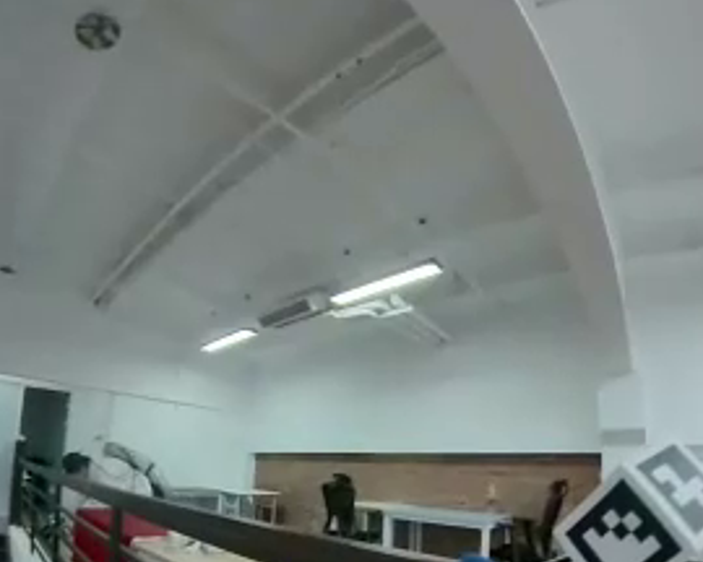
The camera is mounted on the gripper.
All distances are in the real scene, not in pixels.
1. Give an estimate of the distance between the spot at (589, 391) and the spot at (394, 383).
2.38 m
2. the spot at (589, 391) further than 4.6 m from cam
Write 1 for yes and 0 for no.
0
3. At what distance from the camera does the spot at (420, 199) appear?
3.58 m
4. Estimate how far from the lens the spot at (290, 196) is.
3.65 m
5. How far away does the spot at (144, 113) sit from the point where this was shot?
2.89 m
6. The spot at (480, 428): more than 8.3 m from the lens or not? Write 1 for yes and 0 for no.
0
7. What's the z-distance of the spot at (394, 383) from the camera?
5.05 m
